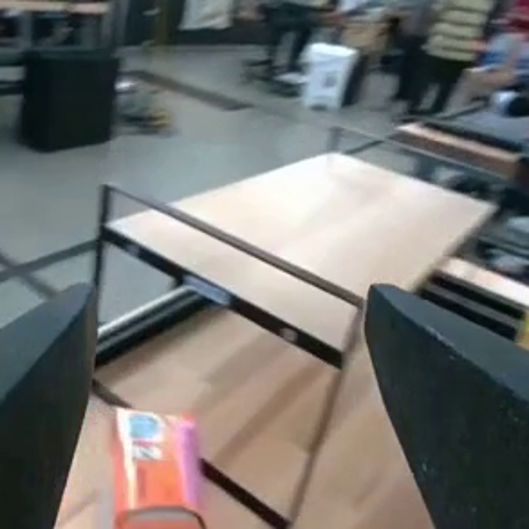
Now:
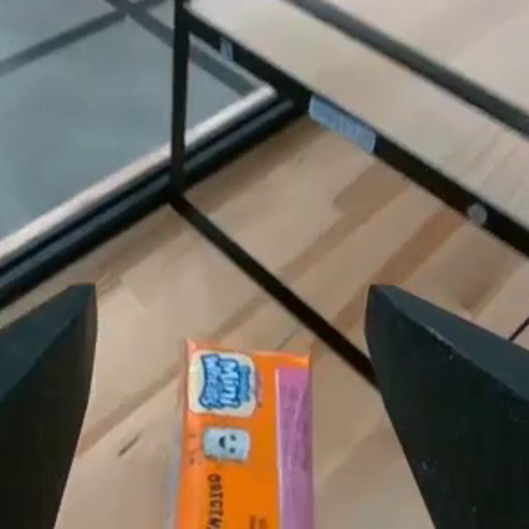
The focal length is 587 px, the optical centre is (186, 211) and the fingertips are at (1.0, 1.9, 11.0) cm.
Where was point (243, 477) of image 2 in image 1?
[159, 469]
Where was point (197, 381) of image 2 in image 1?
[126, 428]
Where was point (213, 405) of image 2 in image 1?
[137, 436]
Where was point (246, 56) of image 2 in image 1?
[147, 255]
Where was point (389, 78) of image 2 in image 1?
[238, 262]
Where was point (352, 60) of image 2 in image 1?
[217, 253]
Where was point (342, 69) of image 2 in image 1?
[210, 259]
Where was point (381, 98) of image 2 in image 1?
[233, 274]
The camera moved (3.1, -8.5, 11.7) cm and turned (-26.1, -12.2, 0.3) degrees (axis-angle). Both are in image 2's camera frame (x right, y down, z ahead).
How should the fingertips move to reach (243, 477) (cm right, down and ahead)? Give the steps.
Same point in image 1: (159, 469)
Lens distortion: small
With the camera's turn undone = (159, 469) rotated by (26.1, 12.2, -0.3) degrees = (285, 187)
Disparity in y = 187 − 477 = -290 px
Pixels from centre = 187 − 211 = -24 px
Depth = (focal length × move down − pixels from centre × move ahead) ÷ disparity = (587 × (-8.5) − (-24) × 11.7) ÷ (-290) = (-4989.5 − (-280.8)) ÷ (-290) = -4708.7 ÷ (-290) = 16.2 cm
Right of the camera = (x − centre x) × depth ÷ focal length = (243 − 186) × 16.2 ÷ 587 = 1.6 cm
Down from the camera = (y − centre y) × depth ÷ focal length = (477 − 211) × 16.2 ÷ 587 = 7.3 cm
Offset = (right, down, depth) − fingertips = (1.6, 7.3, 16.2) − (1.0, 1.9, 11.0) = (0.6, 5.4, 5.2) cm
Between the fingers? no
